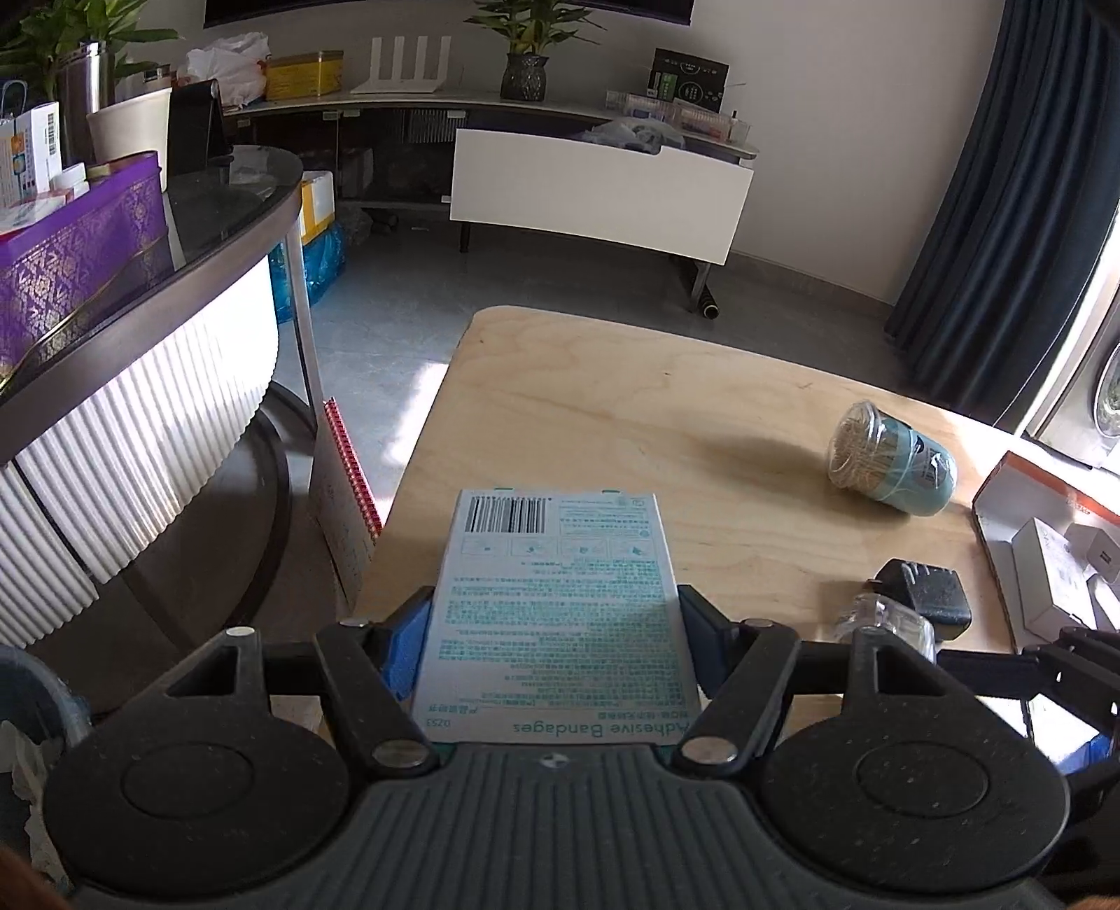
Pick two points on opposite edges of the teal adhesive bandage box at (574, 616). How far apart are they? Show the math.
True size ≈ 6.1 cm
Edges: (431, 614), (682, 619)
Size in the image = √((682 − 431)² + (619 − 614)²) = 251 px
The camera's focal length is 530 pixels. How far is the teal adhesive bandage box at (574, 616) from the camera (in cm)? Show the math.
Depth = focal length × true size / size in the image = 530 × 6.1 / 251 = 12.9 cm
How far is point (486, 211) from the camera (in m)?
0.978
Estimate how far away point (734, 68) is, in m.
1.005
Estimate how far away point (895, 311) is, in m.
1.346
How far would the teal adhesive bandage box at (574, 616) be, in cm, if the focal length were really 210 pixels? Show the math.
Depth = focal length × true size / size in the image = 210 × 6.1 / 251 = 5.1 cm
